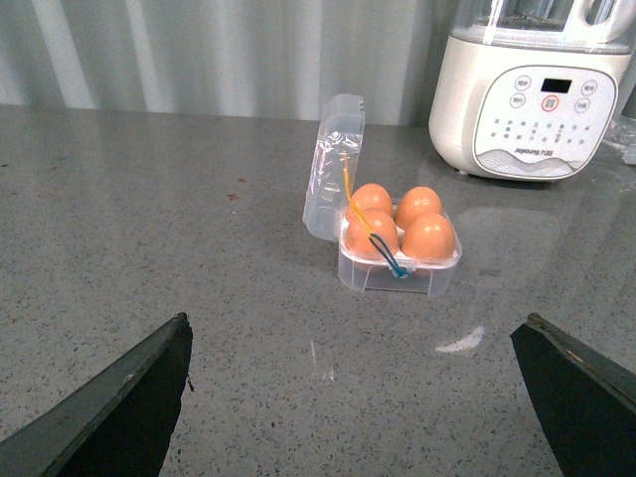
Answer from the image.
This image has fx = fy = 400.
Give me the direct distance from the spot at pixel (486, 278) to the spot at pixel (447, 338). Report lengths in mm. 95 mm.
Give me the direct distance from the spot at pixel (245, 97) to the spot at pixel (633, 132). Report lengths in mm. 657 mm.
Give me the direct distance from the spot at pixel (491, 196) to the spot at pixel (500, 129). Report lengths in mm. 81 mm.
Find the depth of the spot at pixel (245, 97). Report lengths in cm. 73.4 cm.
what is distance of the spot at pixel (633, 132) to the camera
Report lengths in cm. 63.5 cm.
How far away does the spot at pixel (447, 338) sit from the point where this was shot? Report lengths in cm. 28.7 cm.
